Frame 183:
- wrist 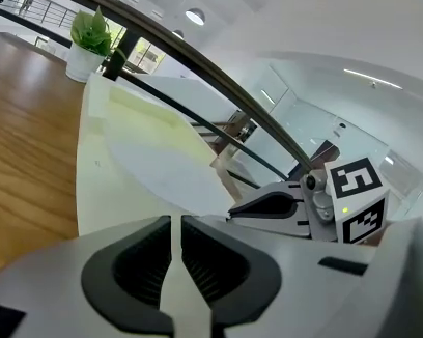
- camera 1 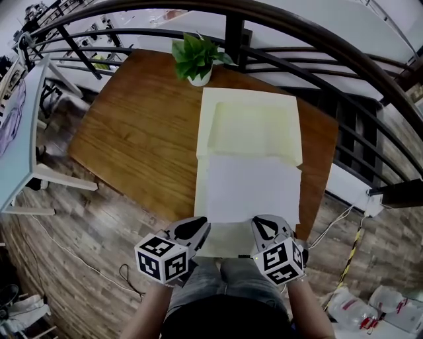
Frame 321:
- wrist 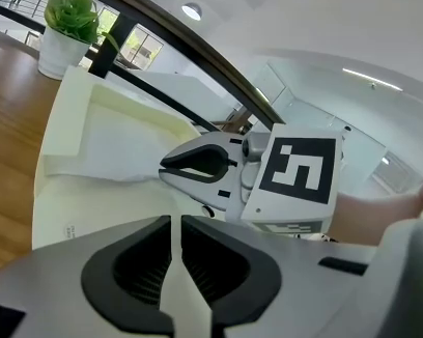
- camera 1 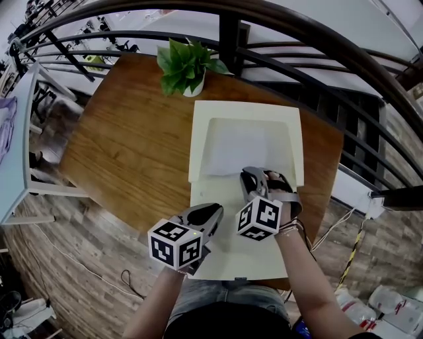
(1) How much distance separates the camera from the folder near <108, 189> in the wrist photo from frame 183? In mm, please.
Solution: 177 mm
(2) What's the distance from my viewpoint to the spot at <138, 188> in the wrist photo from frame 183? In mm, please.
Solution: 220 mm
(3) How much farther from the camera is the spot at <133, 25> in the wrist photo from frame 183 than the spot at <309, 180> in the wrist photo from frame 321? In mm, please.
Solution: 246 mm
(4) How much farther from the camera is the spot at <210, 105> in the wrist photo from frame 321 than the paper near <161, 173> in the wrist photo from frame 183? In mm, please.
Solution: 1858 mm
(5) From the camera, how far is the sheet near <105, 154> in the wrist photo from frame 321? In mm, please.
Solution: 180 mm
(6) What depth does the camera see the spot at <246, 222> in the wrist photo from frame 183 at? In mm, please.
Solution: 203 mm
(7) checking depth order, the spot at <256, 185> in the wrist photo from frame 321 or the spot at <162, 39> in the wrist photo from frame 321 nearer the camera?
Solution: the spot at <256, 185> in the wrist photo from frame 321
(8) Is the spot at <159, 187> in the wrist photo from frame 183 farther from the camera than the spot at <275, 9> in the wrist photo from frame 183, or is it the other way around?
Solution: the spot at <275, 9> in the wrist photo from frame 183
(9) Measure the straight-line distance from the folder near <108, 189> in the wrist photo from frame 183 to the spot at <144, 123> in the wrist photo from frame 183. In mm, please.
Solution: 256 mm
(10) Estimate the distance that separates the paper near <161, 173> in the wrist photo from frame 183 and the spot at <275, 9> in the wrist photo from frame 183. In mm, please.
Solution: 3914 mm
